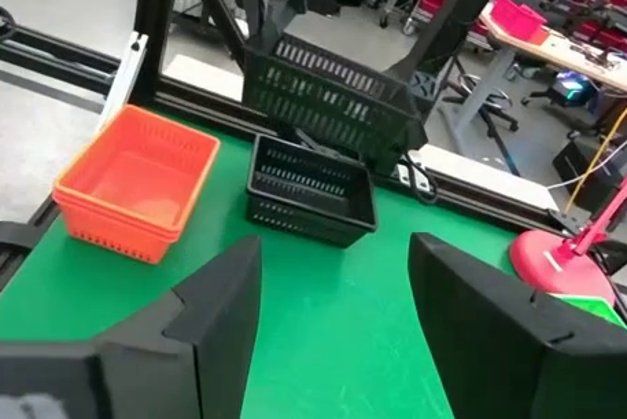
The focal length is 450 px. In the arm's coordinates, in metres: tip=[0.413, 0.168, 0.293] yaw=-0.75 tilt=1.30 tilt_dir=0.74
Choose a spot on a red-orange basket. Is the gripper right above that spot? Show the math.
Red-orange basket: pixel (129, 186)
Going straight down, the gripper lands: below the picture
Error right in the picture: about -0.118 m
Error up in the picture: about 0.300 m
Picture right, in the arm's axes = (cos(yaw), sin(yaw)) = (cos(-0.75), sin(-0.75)) = (0.732, -0.682)
Picture up, in the arm's axes = (-sin(yaw), cos(yaw)) = (0.682, 0.732)
Move = error right * picture right + error up * picture up = -0.118 * (0.732, -0.682) + 0.300 * (0.682, 0.732) = (0.118, 0.300) m
New position = tip + move = (0.413, 0.168) + (0.118, 0.300) = (0.531, 0.468) m
Length of the move = sqrt(0.118^2 + 0.300^2) = 0.322 m
Lined up (within 0.02 m)? 0.322 >= 0.02, so no
